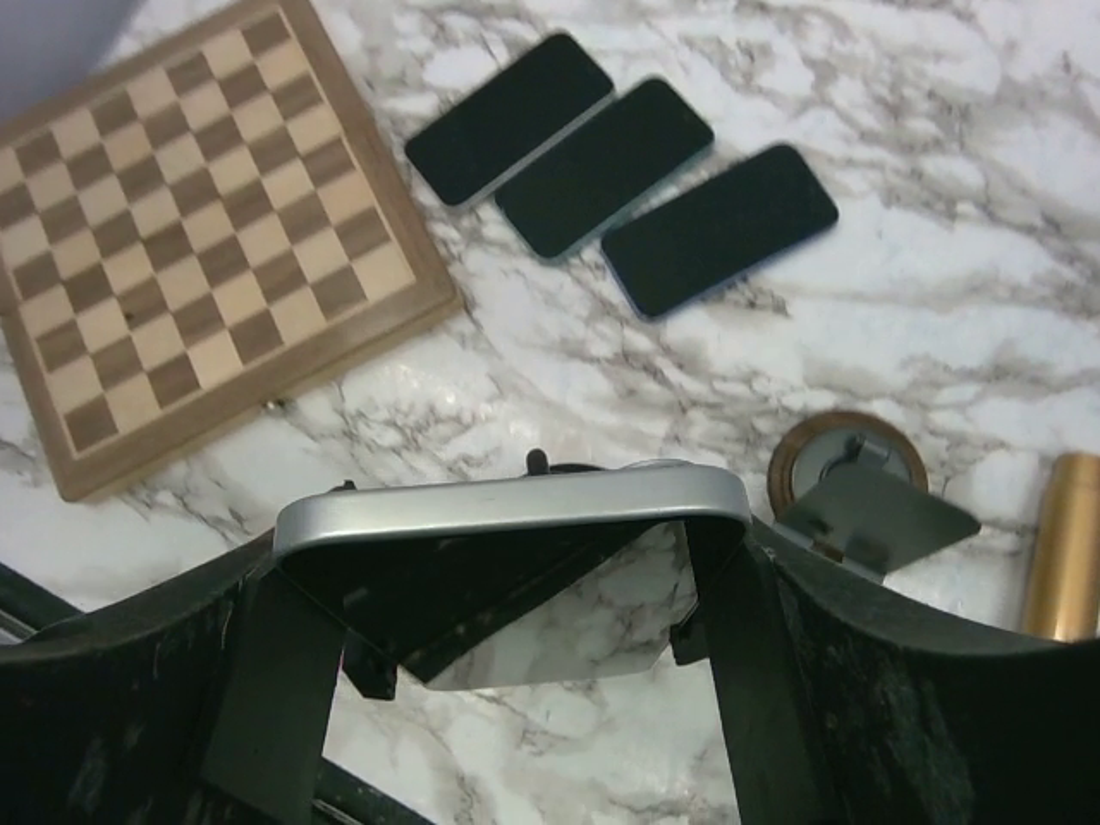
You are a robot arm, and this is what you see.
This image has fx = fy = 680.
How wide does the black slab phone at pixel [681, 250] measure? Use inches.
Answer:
2.6
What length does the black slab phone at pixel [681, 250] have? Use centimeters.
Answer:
14.6
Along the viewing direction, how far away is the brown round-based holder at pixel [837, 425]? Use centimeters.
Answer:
41.1
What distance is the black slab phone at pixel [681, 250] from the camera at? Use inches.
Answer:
17.4
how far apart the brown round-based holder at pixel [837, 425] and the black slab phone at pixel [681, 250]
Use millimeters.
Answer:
149
